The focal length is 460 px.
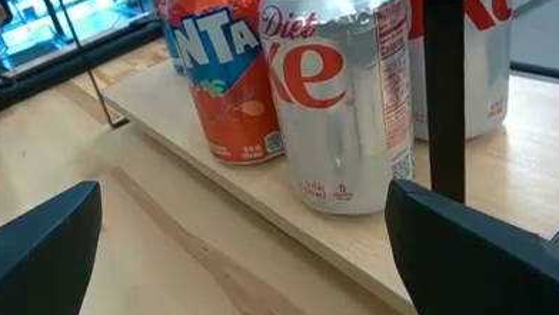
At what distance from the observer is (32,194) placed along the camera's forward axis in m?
0.421

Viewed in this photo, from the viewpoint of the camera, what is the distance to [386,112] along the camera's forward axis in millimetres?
224

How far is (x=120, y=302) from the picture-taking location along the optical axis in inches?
11.70

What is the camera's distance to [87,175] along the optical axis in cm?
43.3

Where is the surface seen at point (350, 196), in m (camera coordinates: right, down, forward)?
(0.035, 0.020, 0.250)

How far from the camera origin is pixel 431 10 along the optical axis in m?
0.156

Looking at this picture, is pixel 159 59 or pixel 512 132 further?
pixel 159 59

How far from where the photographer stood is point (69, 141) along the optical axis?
498 millimetres

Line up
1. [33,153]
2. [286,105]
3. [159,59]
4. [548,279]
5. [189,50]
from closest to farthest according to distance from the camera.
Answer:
[548,279] → [286,105] → [189,50] → [33,153] → [159,59]

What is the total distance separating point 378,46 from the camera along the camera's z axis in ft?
0.662

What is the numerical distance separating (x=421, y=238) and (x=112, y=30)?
724 millimetres

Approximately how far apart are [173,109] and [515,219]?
0.277m

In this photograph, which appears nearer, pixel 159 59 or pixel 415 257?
pixel 415 257

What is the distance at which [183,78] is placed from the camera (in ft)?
1.530

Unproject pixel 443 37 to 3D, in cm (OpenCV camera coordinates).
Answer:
(5.3, -3.9, 16.0)

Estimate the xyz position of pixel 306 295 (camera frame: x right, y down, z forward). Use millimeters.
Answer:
(14, 79, 282)

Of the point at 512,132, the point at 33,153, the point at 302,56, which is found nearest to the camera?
the point at 302,56

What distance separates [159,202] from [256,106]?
138mm

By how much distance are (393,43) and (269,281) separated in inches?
6.32

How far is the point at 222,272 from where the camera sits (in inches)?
12.04

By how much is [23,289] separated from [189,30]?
0.695 ft

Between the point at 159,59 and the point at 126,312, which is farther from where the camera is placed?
the point at 159,59

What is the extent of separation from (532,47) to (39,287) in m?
2.491
